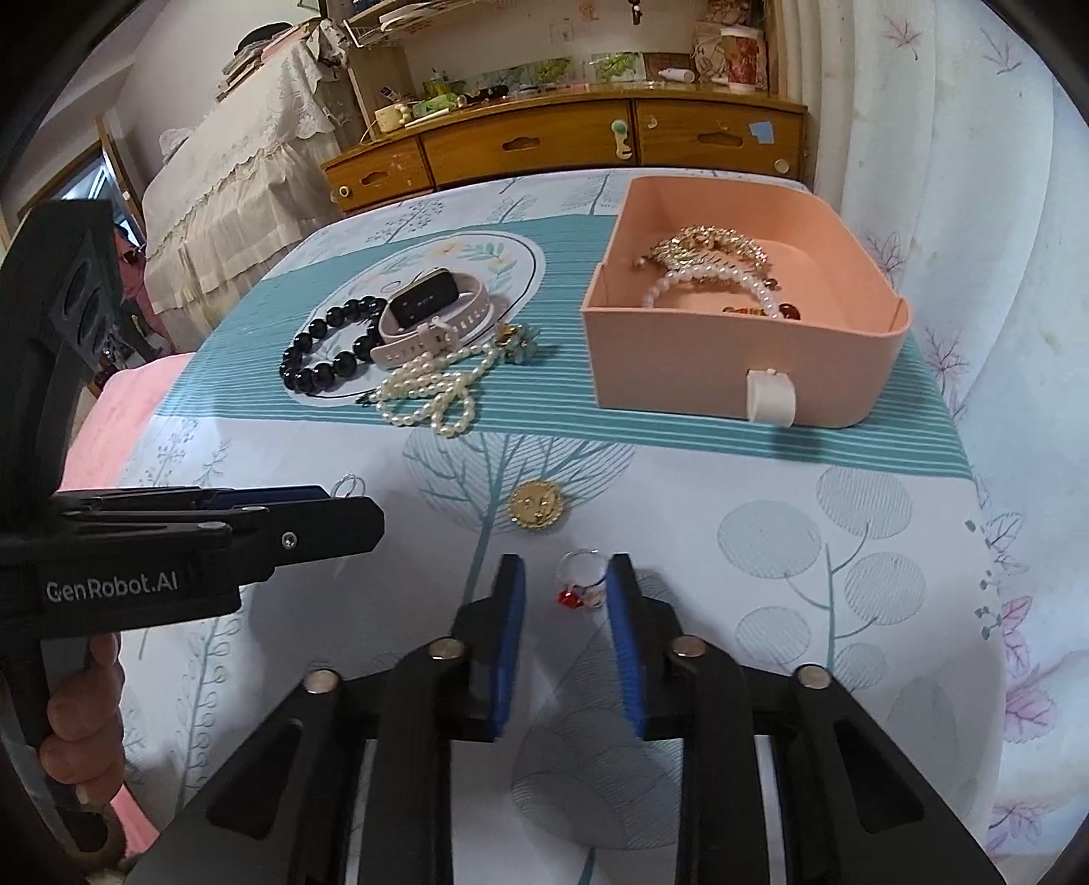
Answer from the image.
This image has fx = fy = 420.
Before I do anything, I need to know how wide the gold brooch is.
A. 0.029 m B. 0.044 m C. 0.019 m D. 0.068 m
C.

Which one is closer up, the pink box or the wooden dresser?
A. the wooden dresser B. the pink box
B.

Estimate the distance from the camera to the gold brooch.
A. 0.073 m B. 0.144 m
B.

